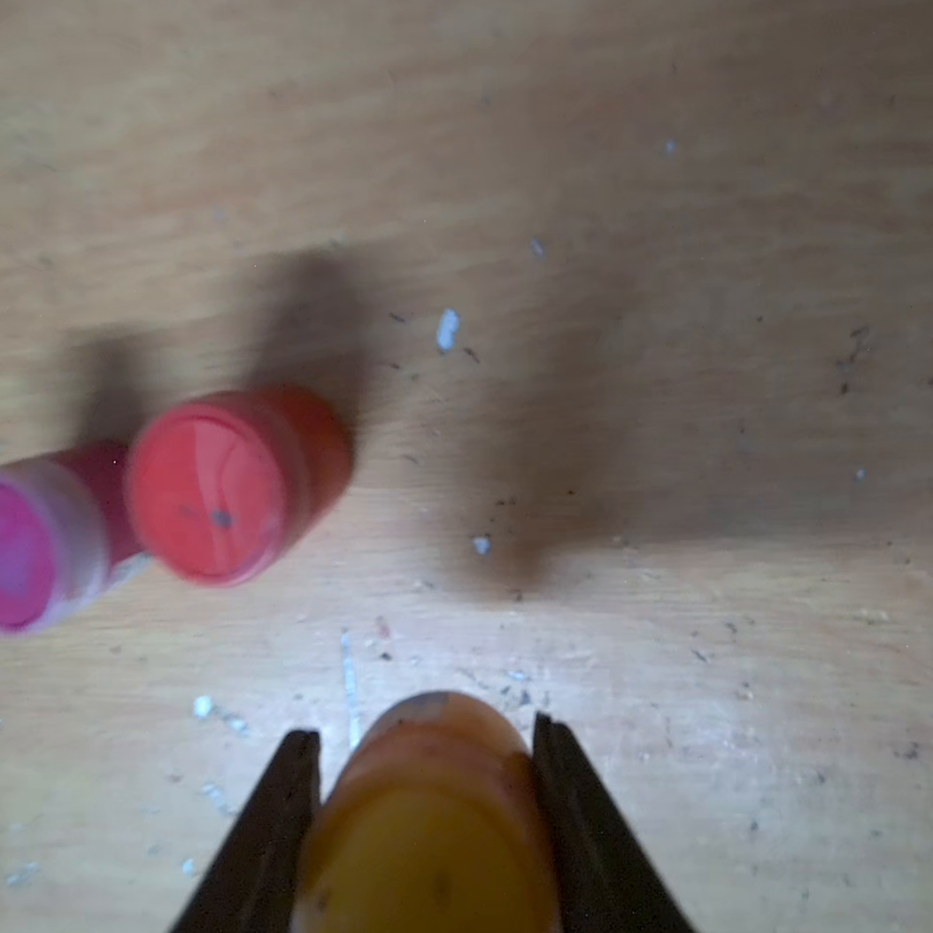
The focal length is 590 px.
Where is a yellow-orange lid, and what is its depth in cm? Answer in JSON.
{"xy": [420, 871], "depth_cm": 6.3}
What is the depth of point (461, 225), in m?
0.122
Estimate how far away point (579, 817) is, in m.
0.071
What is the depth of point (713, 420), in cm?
11.7
